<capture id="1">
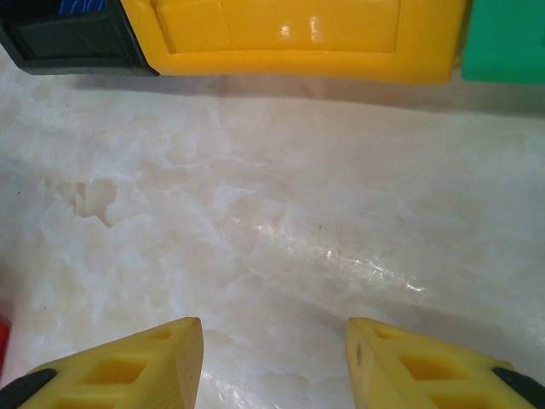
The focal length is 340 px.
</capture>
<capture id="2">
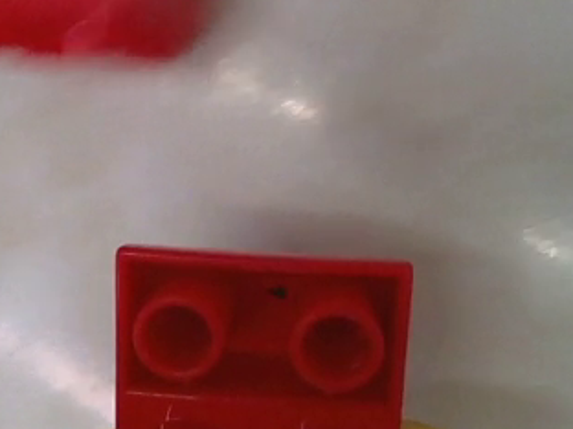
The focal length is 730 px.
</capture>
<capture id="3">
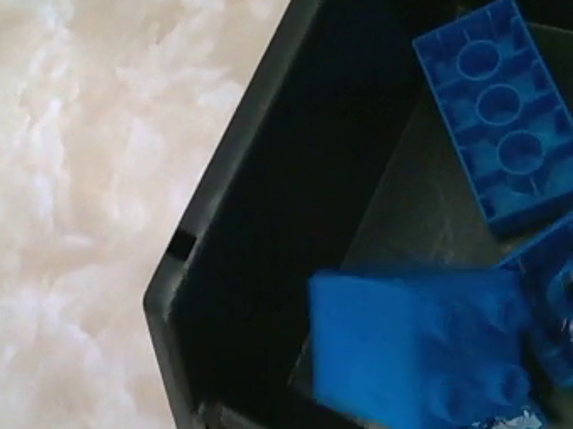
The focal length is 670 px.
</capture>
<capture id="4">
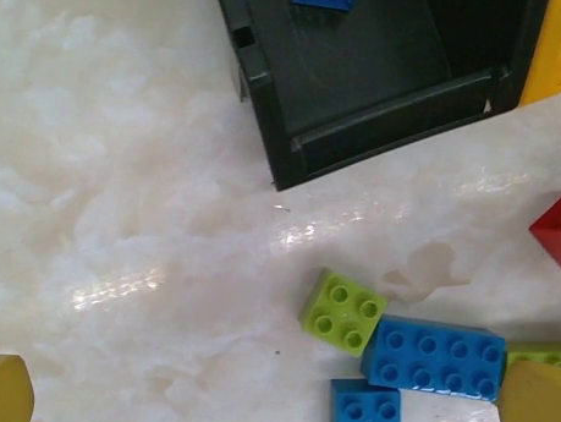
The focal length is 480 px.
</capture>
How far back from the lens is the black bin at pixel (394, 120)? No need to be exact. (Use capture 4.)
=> 8 inches.
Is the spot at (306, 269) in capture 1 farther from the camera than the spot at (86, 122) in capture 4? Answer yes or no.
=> No.
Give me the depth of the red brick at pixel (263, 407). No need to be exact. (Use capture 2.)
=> 3 inches.
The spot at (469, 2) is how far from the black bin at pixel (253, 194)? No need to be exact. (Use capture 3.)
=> 4 inches.
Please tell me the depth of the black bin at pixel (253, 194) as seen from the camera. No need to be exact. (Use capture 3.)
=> 7 inches.
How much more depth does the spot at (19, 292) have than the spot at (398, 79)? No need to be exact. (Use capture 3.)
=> 3 inches.
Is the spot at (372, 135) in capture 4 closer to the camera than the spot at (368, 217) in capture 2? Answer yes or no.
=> No.
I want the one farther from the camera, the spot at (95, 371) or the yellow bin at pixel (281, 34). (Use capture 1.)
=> The yellow bin at pixel (281, 34).
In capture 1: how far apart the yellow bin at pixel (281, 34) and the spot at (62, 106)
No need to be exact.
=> 8 inches.
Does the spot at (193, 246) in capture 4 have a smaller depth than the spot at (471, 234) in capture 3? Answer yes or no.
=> No.
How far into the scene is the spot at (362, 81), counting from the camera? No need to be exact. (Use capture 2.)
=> 4 inches.
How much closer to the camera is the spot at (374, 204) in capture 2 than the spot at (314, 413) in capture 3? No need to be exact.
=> 4 inches.
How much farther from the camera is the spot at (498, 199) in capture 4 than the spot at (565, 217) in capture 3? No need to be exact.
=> 3 inches.
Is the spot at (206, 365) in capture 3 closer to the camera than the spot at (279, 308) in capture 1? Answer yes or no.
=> No.
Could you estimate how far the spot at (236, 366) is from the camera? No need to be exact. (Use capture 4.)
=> 10 inches.
